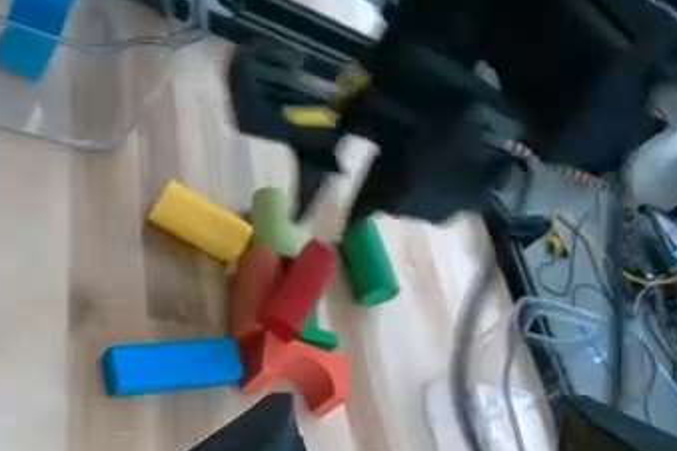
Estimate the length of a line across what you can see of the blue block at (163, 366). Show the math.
Actual size ~ 7.6 cm
Edge pixels: (102, 373), (240, 359)
Apparent size = sqrt((240 - 102)**2 + (373 - 359)**2) = 139 px
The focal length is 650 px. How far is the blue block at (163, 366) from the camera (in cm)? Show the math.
Depth = focal length * actual size / apparent size = 650 * 7.6 / 139 = 35.5 cm
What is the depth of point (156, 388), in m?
0.348
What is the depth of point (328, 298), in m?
0.478
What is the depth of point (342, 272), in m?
0.500
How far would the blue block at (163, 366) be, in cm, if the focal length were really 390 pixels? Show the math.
Depth = focal length * actual size / apparent size = 390 * 7.6 / 139 = 21.3 cm
